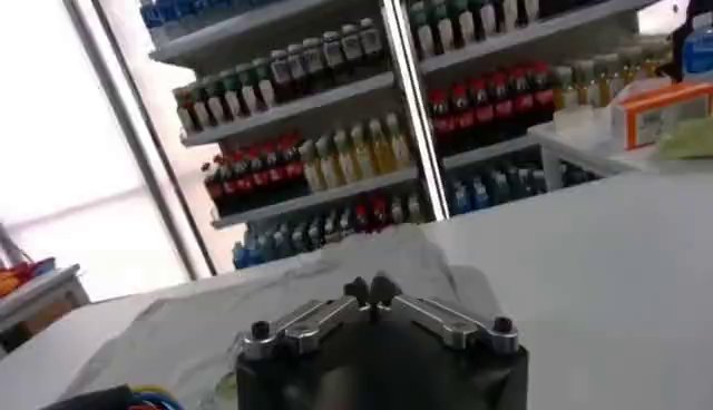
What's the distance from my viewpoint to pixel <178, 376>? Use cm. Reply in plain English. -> From where the picture was taken, pixel <178, 376> is about 46.0 centimeters away.
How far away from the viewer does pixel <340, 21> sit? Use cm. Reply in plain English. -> Pixel <340, 21> appears at a camera distance of 156.9 centimeters.
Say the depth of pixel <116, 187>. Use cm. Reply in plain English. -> In camera coordinates, pixel <116, 187> has a depth of 229.2 centimeters.
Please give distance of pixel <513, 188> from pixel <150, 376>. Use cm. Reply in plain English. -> Pixel <513, 188> and pixel <150, 376> sit about 128.5 centimeters from each other.
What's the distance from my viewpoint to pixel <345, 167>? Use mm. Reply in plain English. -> The camera is separated from pixel <345, 167> by 1442 millimeters.
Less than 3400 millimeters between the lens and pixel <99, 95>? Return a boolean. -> True
